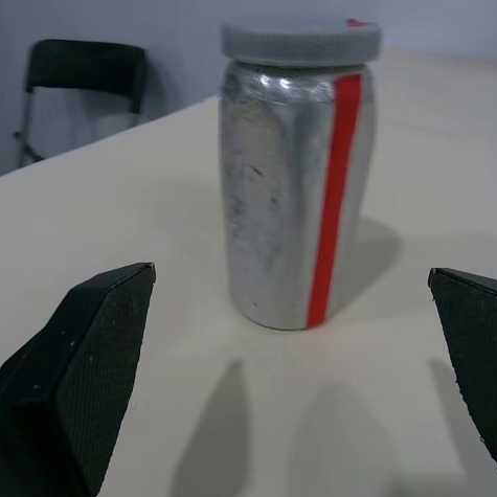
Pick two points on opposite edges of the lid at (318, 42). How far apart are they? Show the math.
Physical size ≈ 5.1 cm
Edges: (222, 41), (380, 44)
Size in pixels = √((380 - 222)² + (44 - 41)²) = 158 px
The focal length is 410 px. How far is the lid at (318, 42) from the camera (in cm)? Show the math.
Depth = focal length × physical size / size in pixels = 410 × 5.1 / 158 = 13.2 cm
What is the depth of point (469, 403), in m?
0.084
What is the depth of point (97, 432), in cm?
6.8
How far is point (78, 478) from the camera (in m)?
0.064
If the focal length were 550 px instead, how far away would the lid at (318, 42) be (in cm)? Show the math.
Depth = focal length × physical size / size in pixels = 550 × 5.1 / 158 = 17.8 cm
